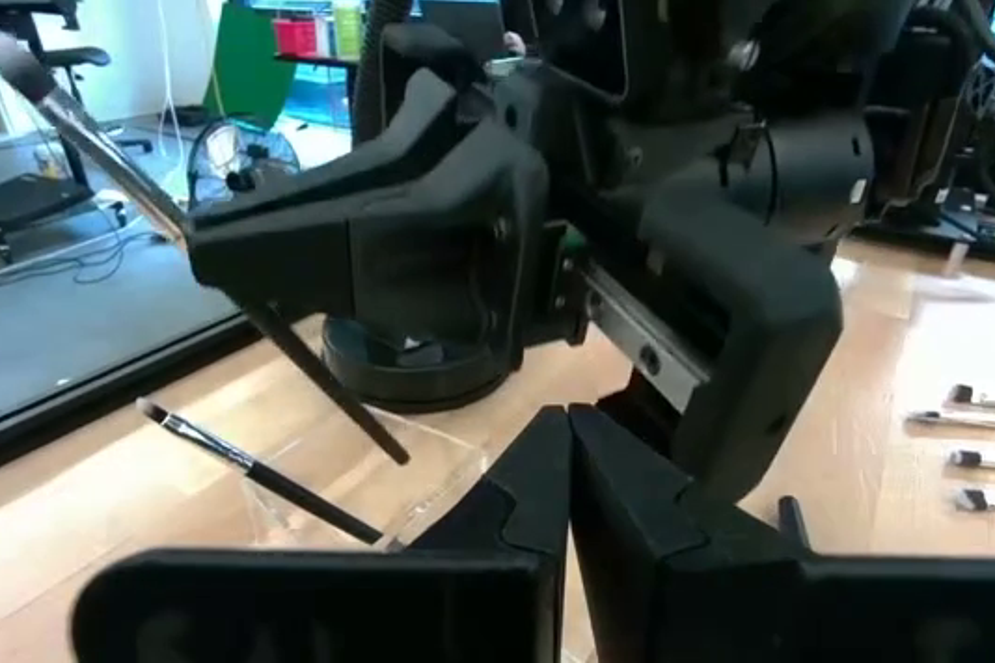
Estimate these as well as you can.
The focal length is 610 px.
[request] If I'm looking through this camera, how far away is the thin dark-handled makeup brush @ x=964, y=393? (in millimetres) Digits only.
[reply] 385
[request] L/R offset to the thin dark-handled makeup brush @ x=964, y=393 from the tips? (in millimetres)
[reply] right by 288
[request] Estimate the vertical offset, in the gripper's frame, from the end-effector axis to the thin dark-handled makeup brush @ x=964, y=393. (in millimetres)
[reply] down by 112
